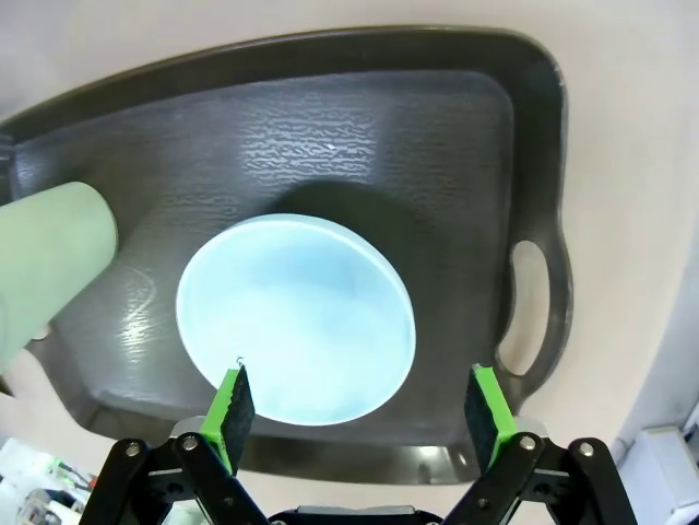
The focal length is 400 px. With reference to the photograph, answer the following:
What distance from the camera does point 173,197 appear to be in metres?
0.210

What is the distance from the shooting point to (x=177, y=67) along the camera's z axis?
15.8 centimetres

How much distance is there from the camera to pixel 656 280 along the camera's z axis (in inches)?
7.91

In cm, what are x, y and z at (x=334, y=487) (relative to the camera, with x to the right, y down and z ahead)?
(-1.8, 19.5, 32.2)

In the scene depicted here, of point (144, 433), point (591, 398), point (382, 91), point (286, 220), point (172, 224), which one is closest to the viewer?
point (286, 220)

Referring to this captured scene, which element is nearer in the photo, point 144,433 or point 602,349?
point 602,349

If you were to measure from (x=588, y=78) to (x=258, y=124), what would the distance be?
0.170 m

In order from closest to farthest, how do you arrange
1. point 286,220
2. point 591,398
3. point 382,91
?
point 286,220 < point 382,91 < point 591,398

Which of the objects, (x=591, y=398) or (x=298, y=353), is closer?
(x=298, y=353)

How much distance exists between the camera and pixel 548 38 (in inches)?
6.05

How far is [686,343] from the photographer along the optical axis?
3.924ft

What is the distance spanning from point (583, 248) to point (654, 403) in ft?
5.827

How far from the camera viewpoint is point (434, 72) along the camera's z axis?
16.7cm

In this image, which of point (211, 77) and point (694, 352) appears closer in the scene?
point (211, 77)

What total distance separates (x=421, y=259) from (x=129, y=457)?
6.58 inches

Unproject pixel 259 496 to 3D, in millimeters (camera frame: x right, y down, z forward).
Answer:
(-96, 227, 348)

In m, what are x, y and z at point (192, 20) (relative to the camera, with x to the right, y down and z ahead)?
(-0.085, -0.132, 0.168)

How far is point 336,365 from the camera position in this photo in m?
0.179

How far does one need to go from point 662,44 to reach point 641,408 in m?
1.809

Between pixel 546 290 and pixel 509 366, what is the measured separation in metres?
0.054

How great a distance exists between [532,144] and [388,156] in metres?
0.070

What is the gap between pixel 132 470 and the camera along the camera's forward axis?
8.0 cm

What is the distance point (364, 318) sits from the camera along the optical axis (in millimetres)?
166
